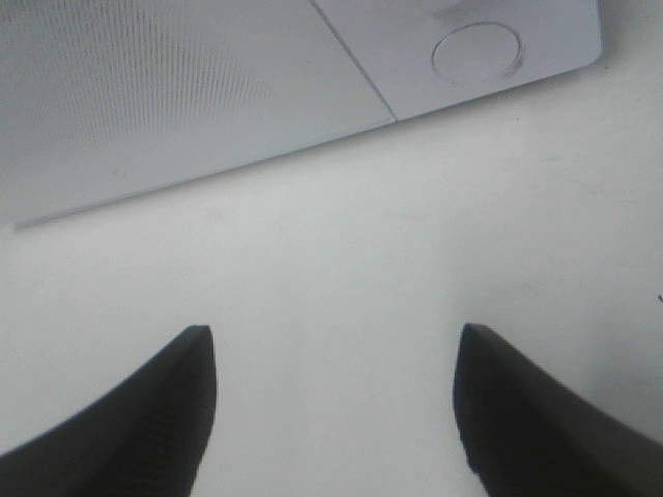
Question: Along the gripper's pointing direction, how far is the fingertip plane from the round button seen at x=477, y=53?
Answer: 125 mm.

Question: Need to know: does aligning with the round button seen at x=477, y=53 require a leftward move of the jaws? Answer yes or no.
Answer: No.

